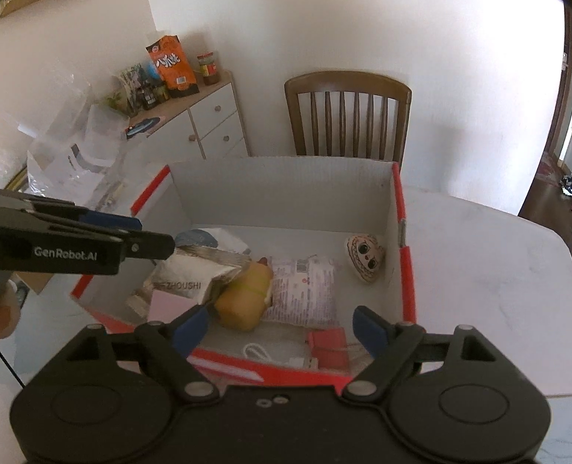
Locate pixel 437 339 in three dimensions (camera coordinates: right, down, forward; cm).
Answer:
(5.2, 3.6, 7.8)

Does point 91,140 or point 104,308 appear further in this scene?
point 91,140

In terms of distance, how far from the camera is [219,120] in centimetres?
99.7

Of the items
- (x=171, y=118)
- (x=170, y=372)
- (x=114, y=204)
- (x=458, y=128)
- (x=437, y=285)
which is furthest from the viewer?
(x=458, y=128)

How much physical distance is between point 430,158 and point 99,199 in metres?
1.090

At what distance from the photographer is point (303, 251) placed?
0.333 metres

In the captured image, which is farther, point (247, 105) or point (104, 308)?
point (247, 105)

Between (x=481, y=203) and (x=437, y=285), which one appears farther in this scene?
(x=481, y=203)

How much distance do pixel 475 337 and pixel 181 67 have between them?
1.094 m

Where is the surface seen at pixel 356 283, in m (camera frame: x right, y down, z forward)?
(0.077, 0.056, 0.292)

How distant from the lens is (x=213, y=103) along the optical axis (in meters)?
0.935

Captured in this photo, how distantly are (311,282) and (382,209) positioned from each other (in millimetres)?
124

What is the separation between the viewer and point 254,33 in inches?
33.31

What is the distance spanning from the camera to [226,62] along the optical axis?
3.178ft

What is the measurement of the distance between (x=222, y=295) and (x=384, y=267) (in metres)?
0.176

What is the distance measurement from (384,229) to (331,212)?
6.8cm

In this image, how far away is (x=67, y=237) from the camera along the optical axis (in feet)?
0.315

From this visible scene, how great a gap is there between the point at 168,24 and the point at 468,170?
140.9 cm

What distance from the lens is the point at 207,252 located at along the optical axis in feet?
0.841

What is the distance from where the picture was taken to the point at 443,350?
76 millimetres

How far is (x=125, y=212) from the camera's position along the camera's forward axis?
0.454m

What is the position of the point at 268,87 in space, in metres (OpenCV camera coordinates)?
(-0.069, -0.584, 1.007)

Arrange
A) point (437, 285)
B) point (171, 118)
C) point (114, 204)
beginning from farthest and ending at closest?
point (171, 118) > point (114, 204) > point (437, 285)
